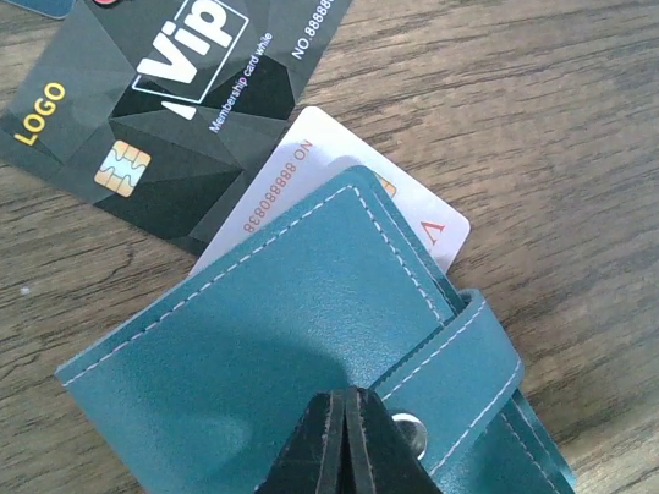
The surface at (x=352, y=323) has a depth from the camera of 0.10 m.
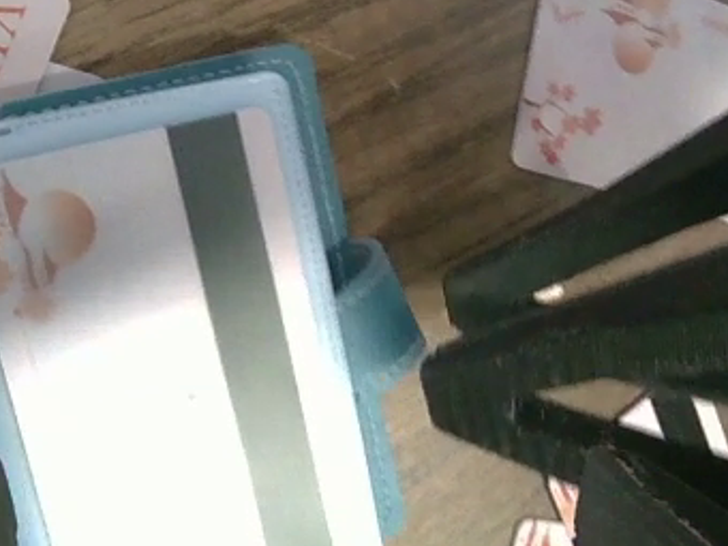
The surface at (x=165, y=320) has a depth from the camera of 0.14 m.
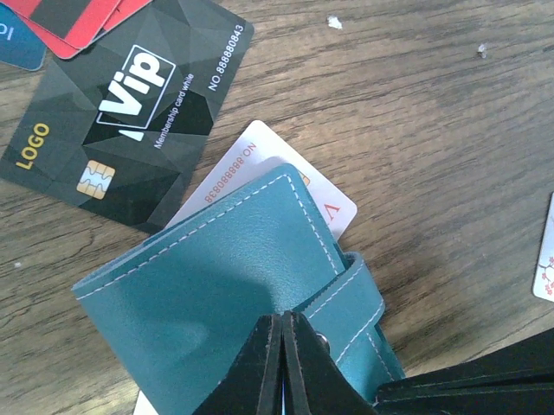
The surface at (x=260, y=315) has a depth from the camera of 0.10 m.
